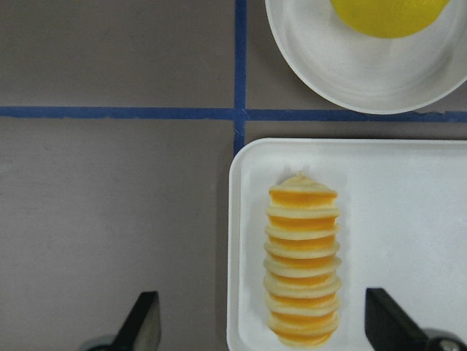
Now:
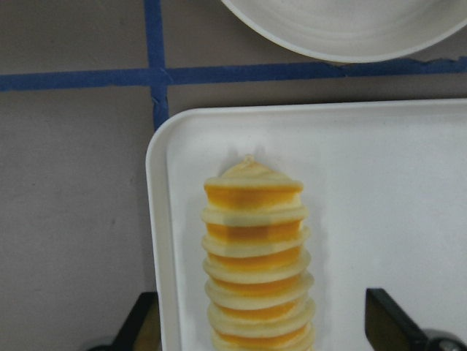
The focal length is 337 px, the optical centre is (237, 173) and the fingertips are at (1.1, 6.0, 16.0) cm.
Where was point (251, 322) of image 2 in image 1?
[299, 287]
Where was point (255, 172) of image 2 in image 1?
[306, 183]
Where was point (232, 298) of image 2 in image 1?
[286, 269]
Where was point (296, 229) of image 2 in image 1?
[332, 223]
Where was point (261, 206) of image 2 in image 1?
[311, 205]
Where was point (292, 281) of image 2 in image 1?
[328, 259]
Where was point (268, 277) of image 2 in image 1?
[313, 255]
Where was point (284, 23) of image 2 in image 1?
[329, 84]
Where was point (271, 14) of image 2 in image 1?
[321, 78]
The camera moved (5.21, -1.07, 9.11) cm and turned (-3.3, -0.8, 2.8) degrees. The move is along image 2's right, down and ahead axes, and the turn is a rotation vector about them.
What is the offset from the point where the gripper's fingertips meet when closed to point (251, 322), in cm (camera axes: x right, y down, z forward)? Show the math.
Match in image 1: (299, 287)
Lens distortion: small
With the camera's turn undone = (299, 287) rotated by (3.3, 0.8, -2.8) degrees = (308, 263)
Disparity in y = 263 - 322 = -59 px
Pixels from centre = 263 - 173 = 90 px
Depth = (focal length · move down - pixels from centre · move ahead) / disparity = (337 · (-1.07) - 90 · 9.11) / (-59) = (-360.59 - 819.9) / (-59) = -1180.49 / (-59) = 20.0 cm
Right of the camera = (x - centre x) · depth / focal length = (251 - 237) · 20.0 / 337 = 0.8 cm
Down from the camera = (y - centre y) · depth / focal length = (322 - 173) · 20.0 / 337 = 8.8 cm
From the fingertips = (right, down, depth) - fingertips = (0.8, 8.8, 20.0) - (1.1, 6.0, 16.0) = (-0.3, 2.8, 4.0) cm
Between the fingers? no
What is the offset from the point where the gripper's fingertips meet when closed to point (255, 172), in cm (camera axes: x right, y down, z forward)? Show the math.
Match in image 1: (306, 183)
Lens distortion: small
With the camera's turn undone = (306, 183) rotated by (3.3, 0.8, -2.8) degrees = (311, 160)
Disparity in x = 311 - 255 = 56 px
Pixels from centre = 311 - 237 = 74 px
Depth = (focal length · move right - pixels from centre · move ahead) / disparity = (337 · 5.21 - 74 · 9.11) / 56 = (1755.77 - 674.14) / 56 = 1081.63 / 56 = 19.3 cm
Right of the camera = (x - centre x) · depth / focal length = (255 - 237) · 19.3 / 337 = 1.0 cm
Down from the camera = (y - centre y) · depth / focal length = (172 - 173) · 19.3 / 337 = -0.1 cm
From the fingertips = (right, down, depth) - fingertips = (1.0, -0.1, 19.3) - (1.1, 6.0, 16.0) = (-0.1, -6.1, 3.3) cm
Between the fingers? no
